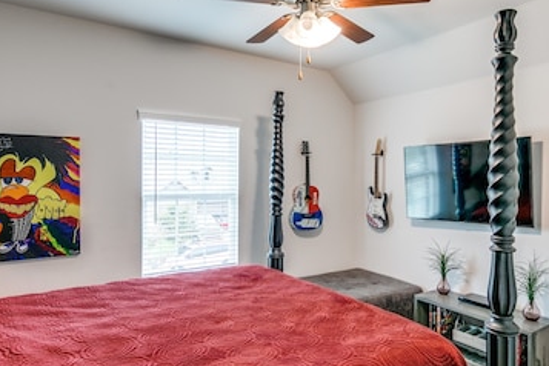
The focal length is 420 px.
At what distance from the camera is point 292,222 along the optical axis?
4.28 meters

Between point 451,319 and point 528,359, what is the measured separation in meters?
0.78

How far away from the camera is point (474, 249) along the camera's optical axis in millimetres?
3449

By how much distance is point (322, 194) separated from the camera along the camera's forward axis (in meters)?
4.50

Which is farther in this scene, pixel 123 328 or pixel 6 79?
pixel 6 79

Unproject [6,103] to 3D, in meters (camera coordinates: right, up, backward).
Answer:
(-1.82, 0.56, -3.19)

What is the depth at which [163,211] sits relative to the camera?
148 inches

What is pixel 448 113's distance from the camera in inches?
143

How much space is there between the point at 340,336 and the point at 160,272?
2394mm

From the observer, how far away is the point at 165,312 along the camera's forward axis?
206 cm

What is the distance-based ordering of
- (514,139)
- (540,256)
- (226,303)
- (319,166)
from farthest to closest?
(319,166) > (540,256) > (226,303) > (514,139)

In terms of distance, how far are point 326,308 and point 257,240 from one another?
2.16m

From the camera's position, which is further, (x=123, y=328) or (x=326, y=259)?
(x=326, y=259)

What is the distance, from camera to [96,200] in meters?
3.48

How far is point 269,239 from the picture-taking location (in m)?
3.78

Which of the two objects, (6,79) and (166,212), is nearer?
(6,79)

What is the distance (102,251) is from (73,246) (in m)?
0.21

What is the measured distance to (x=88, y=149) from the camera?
3.44m

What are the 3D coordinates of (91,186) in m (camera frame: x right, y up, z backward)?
(-1.37, -0.02, -3.46)

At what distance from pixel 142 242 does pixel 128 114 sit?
1046mm

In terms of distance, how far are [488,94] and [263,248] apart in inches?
97.4

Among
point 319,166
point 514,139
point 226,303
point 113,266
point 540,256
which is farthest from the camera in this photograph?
point 319,166

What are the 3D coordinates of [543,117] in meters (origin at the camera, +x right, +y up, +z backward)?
(2.02, 0.49, -2.89)
